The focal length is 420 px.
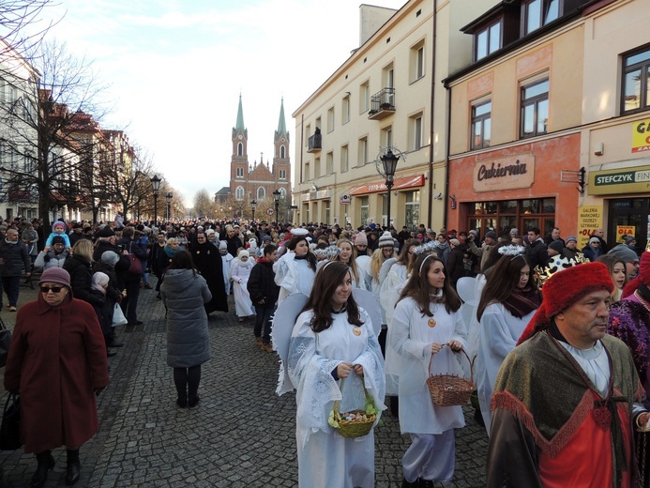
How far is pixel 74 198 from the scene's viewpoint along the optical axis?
57.4ft

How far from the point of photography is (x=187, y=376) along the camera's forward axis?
17.7ft

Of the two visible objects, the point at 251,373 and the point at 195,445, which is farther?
the point at 251,373

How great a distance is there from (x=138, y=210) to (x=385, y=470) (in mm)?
38340

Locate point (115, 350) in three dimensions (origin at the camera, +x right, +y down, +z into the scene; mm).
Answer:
(-3787, 1928, 7676)

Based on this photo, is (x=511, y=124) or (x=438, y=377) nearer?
(x=438, y=377)

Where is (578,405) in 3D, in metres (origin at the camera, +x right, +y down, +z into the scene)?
(1.17, 0.74, 1.95)

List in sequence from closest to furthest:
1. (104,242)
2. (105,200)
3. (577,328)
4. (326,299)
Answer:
(577,328) < (326,299) < (104,242) < (105,200)

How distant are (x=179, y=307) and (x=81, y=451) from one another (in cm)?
179

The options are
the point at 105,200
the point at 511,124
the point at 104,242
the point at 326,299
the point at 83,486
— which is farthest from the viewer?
the point at 105,200

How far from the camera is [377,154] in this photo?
2495 cm

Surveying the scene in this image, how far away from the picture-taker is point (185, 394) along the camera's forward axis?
17.7ft

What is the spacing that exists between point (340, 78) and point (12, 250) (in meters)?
26.0

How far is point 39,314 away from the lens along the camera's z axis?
146 inches

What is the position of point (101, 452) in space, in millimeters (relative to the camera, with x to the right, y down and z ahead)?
(-2269, 2121, 4309)

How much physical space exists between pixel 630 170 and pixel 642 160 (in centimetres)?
31

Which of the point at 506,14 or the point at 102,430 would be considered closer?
the point at 102,430

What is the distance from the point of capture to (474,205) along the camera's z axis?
17484 mm

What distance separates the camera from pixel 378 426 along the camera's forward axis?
15.8 ft

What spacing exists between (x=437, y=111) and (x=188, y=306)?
55.8ft

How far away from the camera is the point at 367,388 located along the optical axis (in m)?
3.04

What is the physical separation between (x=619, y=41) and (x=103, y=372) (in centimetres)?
1389

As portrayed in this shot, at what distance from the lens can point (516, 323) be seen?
360cm
